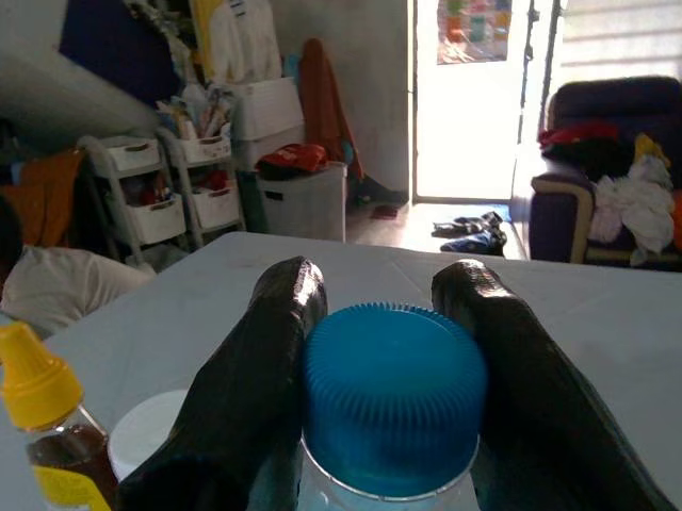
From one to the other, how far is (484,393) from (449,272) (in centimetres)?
3.4

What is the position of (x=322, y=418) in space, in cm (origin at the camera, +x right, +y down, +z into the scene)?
(-0.3, 2.5, 6.3)

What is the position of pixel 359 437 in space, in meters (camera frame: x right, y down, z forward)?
(0.003, 0.026, 0.061)

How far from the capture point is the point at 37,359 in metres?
0.212

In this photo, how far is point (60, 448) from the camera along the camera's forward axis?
0.222m

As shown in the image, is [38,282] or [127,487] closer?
[127,487]

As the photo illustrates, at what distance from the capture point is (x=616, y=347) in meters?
0.406

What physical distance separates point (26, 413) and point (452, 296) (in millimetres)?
223

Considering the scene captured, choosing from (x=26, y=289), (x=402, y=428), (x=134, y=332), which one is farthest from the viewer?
(x=26, y=289)

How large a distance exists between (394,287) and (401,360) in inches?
18.87

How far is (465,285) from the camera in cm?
8.5

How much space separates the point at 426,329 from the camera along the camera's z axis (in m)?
0.072

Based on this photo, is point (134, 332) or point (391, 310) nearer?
point (391, 310)

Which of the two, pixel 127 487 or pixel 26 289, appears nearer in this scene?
pixel 127 487

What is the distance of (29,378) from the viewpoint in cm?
20.8

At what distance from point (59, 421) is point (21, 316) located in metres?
0.763

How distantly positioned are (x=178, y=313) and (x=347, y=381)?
519mm

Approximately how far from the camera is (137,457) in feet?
0.495

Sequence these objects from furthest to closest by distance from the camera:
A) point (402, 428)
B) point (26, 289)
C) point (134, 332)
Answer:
point (26, 289)
point (134, 332)
point (402, 428)

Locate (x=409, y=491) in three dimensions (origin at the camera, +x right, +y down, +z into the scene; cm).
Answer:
(1.0, 3.5, 6.3)

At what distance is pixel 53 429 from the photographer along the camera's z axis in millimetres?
219

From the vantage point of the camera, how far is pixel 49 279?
877 mm
